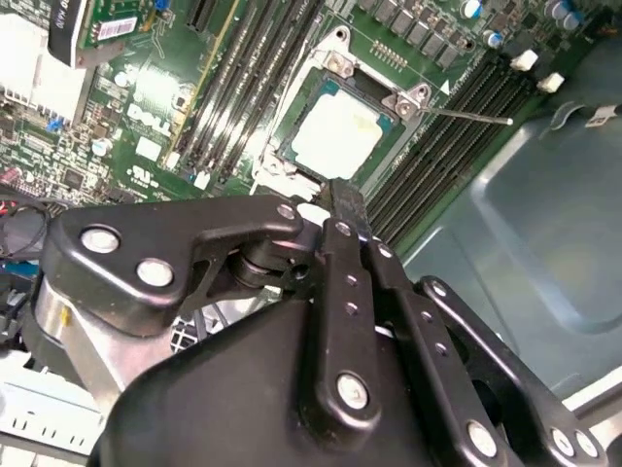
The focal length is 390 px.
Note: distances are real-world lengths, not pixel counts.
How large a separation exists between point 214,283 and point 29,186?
0.22 meters

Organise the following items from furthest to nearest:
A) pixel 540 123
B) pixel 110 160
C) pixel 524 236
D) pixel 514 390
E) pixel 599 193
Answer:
1. pixel 110 160
2. pixel 540 123
3. pixel 524 236
4. pixel 599 193
5. pixel 514 390

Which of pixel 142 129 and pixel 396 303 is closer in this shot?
pixel 396 303

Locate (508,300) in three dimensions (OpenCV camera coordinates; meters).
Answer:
(0.096, 0.033, 0.184)

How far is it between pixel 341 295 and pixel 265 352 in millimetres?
23

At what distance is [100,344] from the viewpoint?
2.51 inches

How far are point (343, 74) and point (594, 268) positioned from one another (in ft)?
0.49

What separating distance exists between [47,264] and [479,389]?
105 mm

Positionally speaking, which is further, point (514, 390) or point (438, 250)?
point (438, 250)

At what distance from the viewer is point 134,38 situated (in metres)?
0.20

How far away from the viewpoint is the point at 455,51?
7.89 inches

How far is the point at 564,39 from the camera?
203 millimetres

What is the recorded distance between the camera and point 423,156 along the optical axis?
24.0 centimetres

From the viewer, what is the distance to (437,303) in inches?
4.39

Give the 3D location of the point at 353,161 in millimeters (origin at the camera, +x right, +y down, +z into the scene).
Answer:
(27, -42, 234)

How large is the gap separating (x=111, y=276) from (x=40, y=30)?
0.21 m

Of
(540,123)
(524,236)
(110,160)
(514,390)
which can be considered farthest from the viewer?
(110,160)

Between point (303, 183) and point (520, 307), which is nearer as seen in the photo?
point (520, 307)

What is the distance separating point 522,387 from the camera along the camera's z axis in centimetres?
9.3

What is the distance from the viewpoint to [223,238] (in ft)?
0.30

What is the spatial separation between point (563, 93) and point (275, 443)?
23.7cm

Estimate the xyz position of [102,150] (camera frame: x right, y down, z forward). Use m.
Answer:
(-0.125, -0.049, 0.231)

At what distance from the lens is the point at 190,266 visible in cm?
7.7
